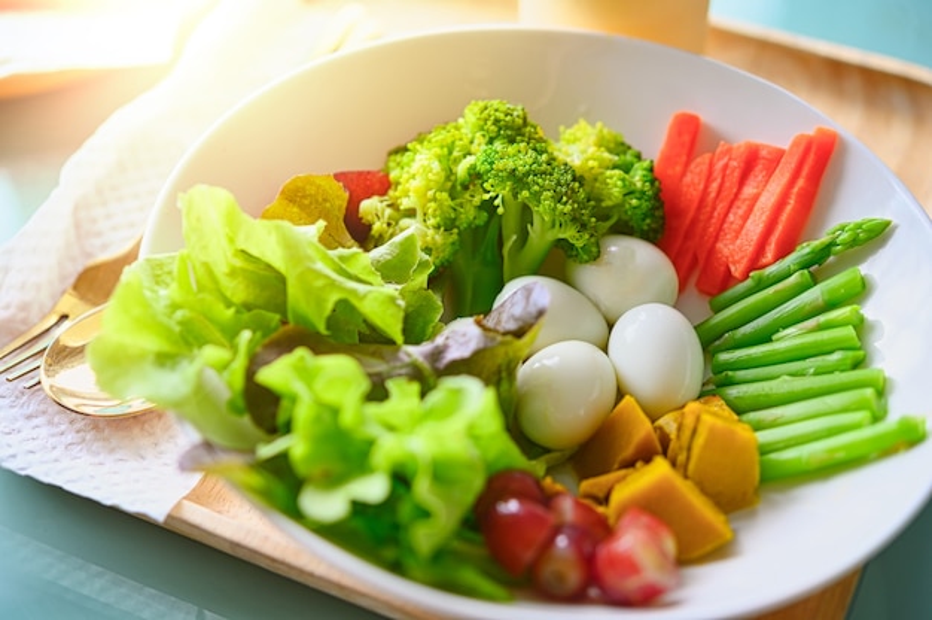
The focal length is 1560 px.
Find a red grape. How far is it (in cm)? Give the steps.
Pixel: (636, 561)
Edges: (615, 602), (658, 519)
Size in pixels = √((658 - 615)² + (602 - 519)²) = 93 px
Actual size ≈ 2.4 cm
Distance = focal length · actual size / size in pixels = 1560 · 2.4 / 93 = 40.3 cm
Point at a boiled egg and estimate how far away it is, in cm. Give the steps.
Pixel: (657, 356)
Edges: (639, 306), (673, 409)
Size in pixels = √((673 - 639)² + (409 - 306)²) = 108 px
Actual size ≈ 3.4 cm
Distance = focal length · actual size / size in pixels = 1560 · 3.4 / 108 = 49.1 cm
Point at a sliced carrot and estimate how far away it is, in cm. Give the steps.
Pixel: (724, 216)
Edges: (704, 294), (748, 142)
Size in pixels = √((748 - 704)² + (294 - 142)²) = 158 px
Actual size ≈ 5.4 cm
Distance = focal length · actual size / size in pixels = 1560 · 5.4 / 158 = 53.3 cm
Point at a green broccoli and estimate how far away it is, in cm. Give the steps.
Pixel: (492, 201)
Edges: (364, 201), (661, 210)
Size in pixels = √((661 - 364)² + (210 - 201)²) = 297 px
Actual size ≈ 9.9 cm
Distance = focal length · actual size / size in pixels = 1560 · 9.9 / 297 = 52.0 cm
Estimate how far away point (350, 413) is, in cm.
39.9
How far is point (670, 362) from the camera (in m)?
0.483
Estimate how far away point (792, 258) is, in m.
0.513
